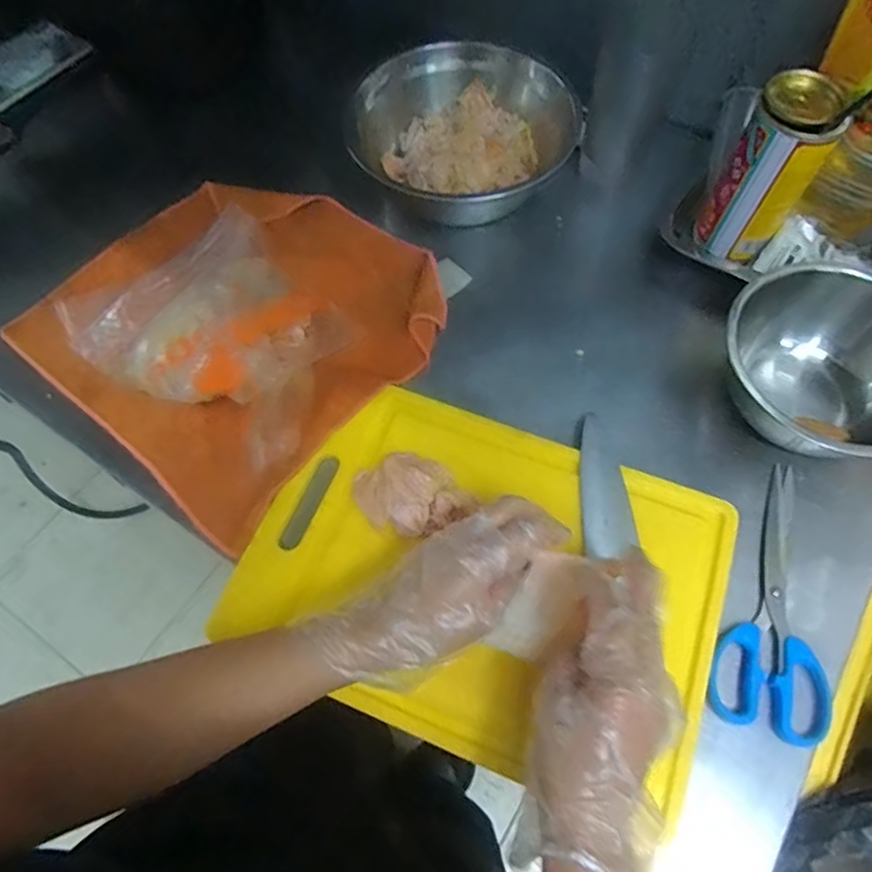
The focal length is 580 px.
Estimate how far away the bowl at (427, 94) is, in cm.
59.1
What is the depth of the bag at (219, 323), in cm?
48.8
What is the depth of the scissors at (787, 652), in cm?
43.5
